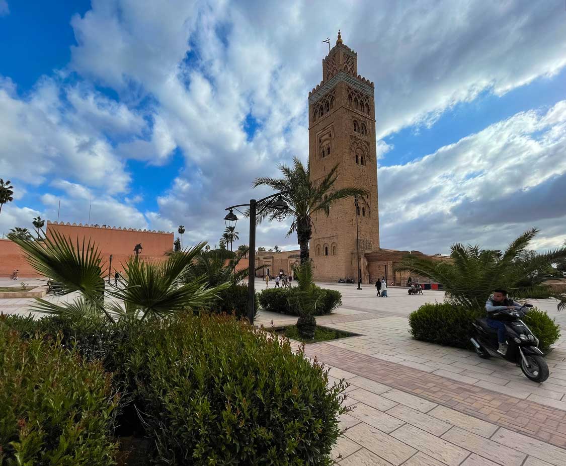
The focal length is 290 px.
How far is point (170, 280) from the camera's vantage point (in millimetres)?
2955

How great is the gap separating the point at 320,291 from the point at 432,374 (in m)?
5.91

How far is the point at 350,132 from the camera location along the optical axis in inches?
1468

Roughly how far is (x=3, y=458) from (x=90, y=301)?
2.30 m

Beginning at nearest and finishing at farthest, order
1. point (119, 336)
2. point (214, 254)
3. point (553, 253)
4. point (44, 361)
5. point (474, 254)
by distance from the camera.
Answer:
point (44, 361)
point (119, 336)
point (553, 253)
point (474, 254)
point (214, 254)

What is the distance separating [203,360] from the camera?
204 centimetres

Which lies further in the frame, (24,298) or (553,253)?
(24,298)

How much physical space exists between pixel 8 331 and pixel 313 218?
127 feet

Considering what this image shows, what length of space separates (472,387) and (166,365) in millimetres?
4024

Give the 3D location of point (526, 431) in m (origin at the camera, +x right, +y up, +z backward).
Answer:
(2.36, -1.92, -2.85)

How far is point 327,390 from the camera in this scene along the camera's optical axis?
2.03 m

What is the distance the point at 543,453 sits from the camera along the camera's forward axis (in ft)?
8.23

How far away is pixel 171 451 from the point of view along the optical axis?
5.74ft

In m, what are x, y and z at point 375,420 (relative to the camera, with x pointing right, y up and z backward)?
(0.95, -1.94, -3.03)

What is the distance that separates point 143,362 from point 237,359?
84cm

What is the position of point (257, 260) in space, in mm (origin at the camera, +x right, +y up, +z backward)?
(-4710, -5034, -53875)

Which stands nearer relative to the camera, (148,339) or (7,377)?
(7,377)

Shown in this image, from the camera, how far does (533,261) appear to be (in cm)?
574

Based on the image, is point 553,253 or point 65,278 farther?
point 553,253

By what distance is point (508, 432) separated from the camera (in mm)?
2818

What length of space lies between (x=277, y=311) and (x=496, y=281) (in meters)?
7.85

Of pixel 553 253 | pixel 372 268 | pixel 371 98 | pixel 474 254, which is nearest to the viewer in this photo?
pixel 553 253

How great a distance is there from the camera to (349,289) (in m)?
25.7
